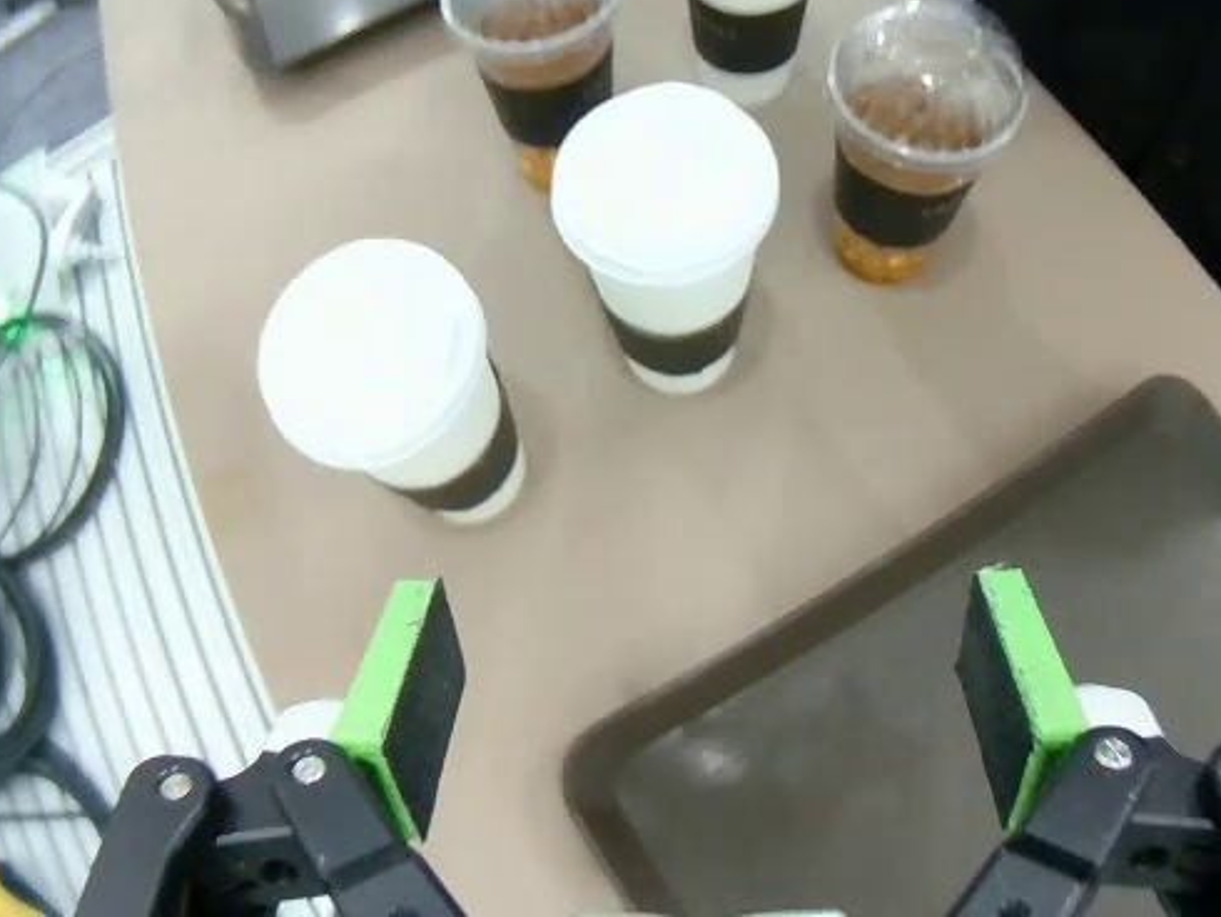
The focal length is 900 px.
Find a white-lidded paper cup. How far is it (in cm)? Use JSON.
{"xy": [664, 188], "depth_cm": 33.5}
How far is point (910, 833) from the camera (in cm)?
38.3
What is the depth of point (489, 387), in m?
0.354
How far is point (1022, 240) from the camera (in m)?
0.524
